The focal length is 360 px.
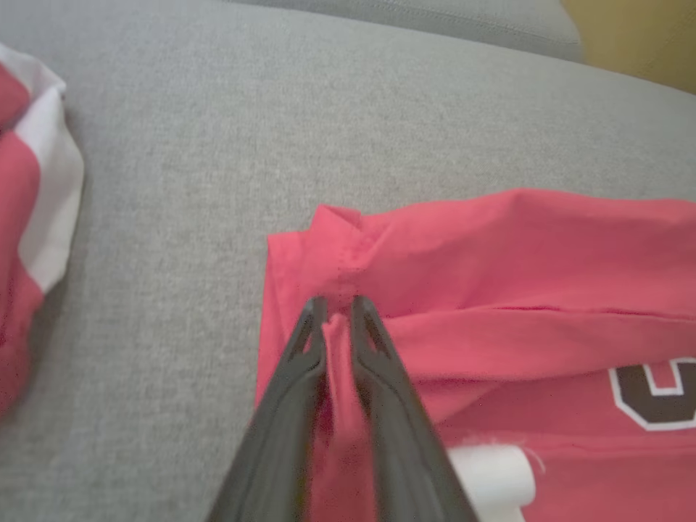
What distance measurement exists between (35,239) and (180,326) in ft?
0.171

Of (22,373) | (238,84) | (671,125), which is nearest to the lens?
(22,373)

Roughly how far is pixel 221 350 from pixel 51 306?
0.058m

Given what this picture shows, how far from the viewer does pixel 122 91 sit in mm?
177

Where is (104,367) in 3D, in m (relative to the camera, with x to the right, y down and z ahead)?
(-0.076, 0.034, 0.106)

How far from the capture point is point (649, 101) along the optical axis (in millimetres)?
319

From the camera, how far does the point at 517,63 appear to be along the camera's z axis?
0.993 feet

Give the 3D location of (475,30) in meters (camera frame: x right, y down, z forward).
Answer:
(0.169, -0.307, 0.479)

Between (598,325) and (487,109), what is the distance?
160 mm

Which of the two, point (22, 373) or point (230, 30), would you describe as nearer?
point (22, 373)

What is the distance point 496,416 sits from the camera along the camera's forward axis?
0.118m

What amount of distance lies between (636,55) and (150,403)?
0.737 metres

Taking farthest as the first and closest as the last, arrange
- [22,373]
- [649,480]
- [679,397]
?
[679,397] → [649,480] → [22,373]

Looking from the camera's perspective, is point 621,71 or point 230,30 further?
point 621,71

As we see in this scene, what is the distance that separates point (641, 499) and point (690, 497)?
0.022 m

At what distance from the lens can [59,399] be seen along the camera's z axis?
0.099 metres

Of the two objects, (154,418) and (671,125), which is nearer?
(154,418)

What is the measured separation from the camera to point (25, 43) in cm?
19.0

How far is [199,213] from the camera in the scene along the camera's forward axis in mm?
142

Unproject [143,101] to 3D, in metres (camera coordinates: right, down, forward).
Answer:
(-0.102, -0.080, 0.175)

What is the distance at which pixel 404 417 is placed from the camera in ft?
0.213

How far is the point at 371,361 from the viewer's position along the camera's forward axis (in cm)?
7.8

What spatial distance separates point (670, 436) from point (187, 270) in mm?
192
